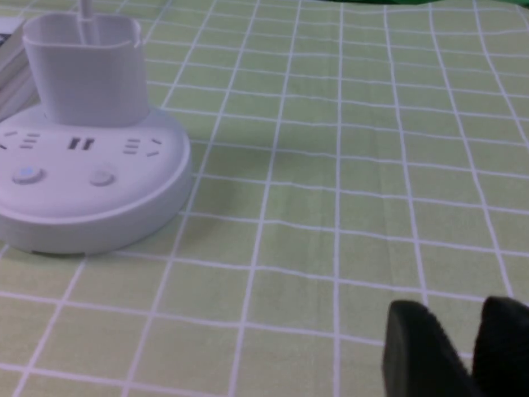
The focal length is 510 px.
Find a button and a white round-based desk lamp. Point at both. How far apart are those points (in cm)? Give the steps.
Button: at (27, 175), depth ~ 29.3 cm
White round-based desk lamp: at (81, 168), depth ~ 30.4 cm
Gap in the image plane ~ 2.6 cm
Depth gap = 30.4 - 29.3 = 1.1 cm
Total distance = sqrt(gap in the image plane**2 + depth gap**2) = sqrt(2.6**2 + 1.1**2) = 2.8 cm
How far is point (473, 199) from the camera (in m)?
0.345
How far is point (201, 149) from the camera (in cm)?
37.5
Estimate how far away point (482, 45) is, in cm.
51.0
